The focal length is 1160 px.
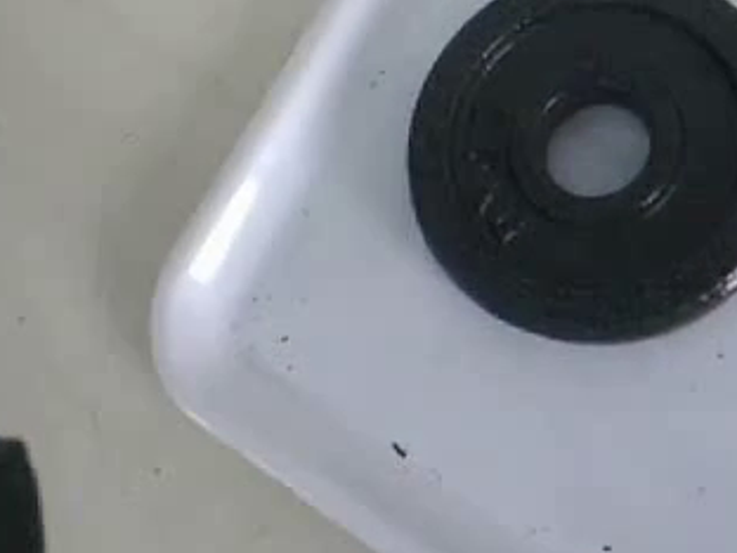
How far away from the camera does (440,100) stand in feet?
0.930

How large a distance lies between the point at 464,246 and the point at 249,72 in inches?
3.42

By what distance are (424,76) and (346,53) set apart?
24mm

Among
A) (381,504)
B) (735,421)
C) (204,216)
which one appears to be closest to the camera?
(735,421)

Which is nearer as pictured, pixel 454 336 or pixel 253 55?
pixel 454 336

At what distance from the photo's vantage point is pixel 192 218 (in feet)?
1.011

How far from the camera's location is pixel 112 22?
34.1 centimetres

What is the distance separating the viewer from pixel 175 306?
1.005 ft

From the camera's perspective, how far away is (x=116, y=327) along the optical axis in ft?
1.044

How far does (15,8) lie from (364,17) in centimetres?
11.2

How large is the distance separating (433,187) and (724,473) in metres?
0.094

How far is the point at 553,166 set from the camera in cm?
28.2

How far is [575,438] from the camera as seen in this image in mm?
271

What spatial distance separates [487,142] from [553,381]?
5.9 centimetres

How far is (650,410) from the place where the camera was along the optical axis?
266 millimetres

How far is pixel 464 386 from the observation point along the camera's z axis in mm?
282

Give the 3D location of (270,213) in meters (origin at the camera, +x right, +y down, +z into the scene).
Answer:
(-0.026, -0.017, 0.308)

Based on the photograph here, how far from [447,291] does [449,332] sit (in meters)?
0.010

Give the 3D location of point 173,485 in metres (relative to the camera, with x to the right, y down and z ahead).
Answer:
(-0.049, 0.053, 0.303)

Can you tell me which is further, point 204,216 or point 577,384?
point 204,216

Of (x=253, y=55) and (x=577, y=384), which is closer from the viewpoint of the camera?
(x=577, y=384)

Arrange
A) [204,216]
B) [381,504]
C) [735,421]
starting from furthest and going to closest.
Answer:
[204,216]
[381,504]
[735,421]

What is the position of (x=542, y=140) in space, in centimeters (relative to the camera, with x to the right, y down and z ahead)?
(4.2, -3.3, 27.7)
